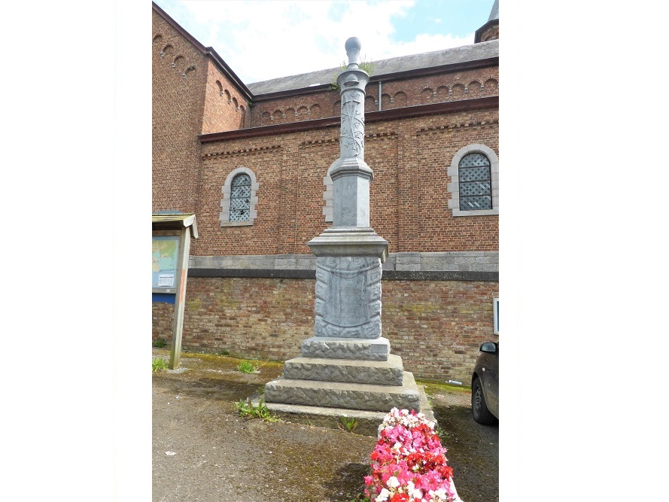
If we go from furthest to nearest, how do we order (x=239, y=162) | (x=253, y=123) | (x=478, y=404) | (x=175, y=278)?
(x=253, y=123), (x=239, y=162), (x=175, y=278), (x=478, y=404)

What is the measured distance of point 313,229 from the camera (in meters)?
9.71

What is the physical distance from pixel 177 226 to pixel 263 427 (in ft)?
14.5

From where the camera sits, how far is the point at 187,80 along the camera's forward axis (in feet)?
38.9

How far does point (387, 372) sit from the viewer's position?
12.4 ft

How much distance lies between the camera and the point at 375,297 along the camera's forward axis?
426 centimetres

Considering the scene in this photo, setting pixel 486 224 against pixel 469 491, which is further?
pixel 486 224

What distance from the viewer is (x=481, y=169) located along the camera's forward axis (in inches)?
344

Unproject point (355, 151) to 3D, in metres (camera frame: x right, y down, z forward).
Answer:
(0.30, -1.40, 4.72)

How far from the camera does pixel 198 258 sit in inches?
409

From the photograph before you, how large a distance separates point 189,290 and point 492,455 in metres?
8.70

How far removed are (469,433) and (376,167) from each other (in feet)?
23.4

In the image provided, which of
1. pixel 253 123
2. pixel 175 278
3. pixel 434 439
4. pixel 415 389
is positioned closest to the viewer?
pixel 434 439

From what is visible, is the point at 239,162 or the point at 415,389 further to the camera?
the point at 239,162

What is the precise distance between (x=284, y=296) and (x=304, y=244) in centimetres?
163

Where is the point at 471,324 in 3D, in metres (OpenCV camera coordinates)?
(3.13, 1.67, 7.67)

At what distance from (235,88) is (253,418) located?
1346 cm

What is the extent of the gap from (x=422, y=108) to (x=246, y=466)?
29.5 feet

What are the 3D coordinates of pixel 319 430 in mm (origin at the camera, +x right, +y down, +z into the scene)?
(-154, 1835, 3405)

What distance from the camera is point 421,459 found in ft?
6.51

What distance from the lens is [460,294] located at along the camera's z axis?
777cm

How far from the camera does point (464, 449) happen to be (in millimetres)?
3474

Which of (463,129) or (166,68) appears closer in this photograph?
(463,129)
